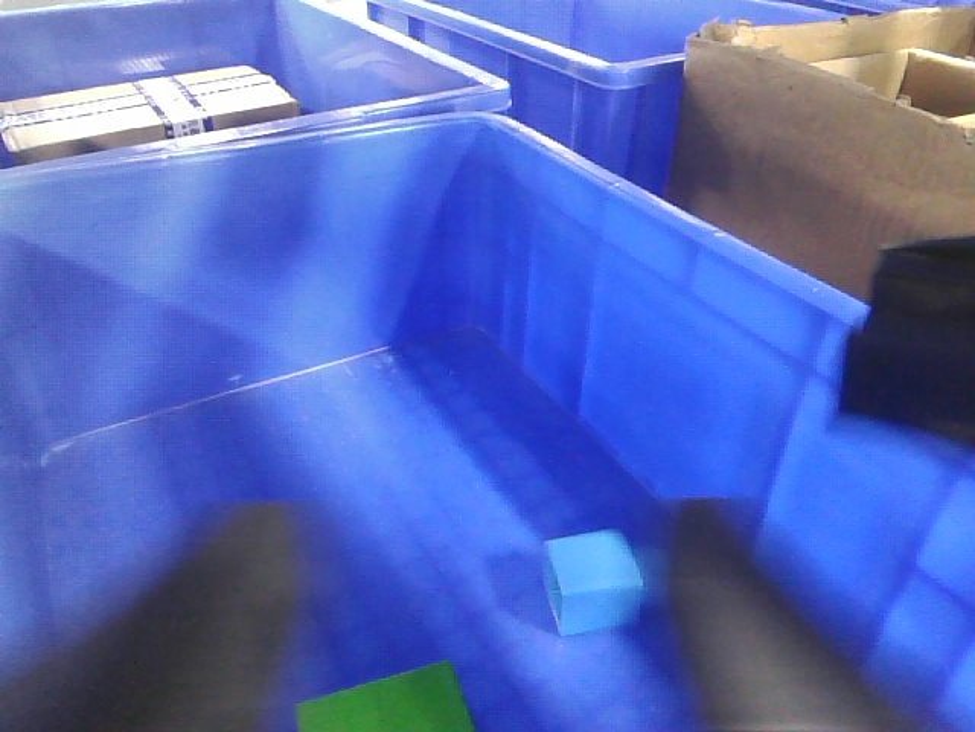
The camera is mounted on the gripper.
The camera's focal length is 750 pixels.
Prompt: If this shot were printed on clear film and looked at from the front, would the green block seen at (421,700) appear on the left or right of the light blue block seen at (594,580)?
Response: Left.

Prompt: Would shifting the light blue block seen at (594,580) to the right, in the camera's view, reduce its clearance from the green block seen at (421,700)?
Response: No.

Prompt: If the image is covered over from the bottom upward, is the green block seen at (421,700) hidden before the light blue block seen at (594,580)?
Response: Yes.

